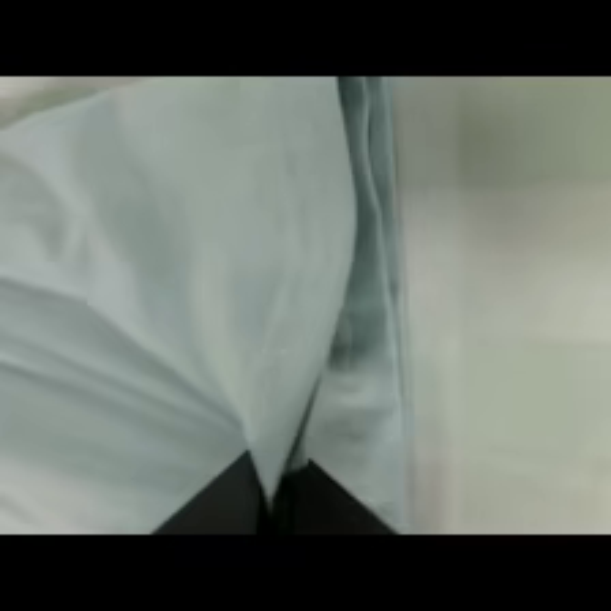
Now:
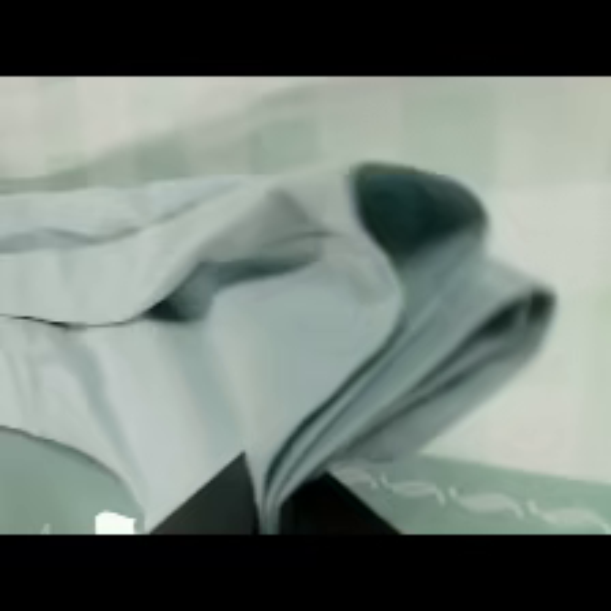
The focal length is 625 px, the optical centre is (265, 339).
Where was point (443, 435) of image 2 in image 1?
hidden
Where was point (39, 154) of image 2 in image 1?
out of view
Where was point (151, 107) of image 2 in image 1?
out of view
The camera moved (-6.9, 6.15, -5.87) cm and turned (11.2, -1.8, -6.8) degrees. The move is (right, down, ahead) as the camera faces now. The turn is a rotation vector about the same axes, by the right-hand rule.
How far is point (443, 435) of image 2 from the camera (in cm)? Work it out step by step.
Same point in image 1: hidden, so can't triangulate
Depth ~ 28.8 cm
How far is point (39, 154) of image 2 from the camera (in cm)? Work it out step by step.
Same point in image 1: out of view, so can't triangulate
Depth ~ 39.7 cm
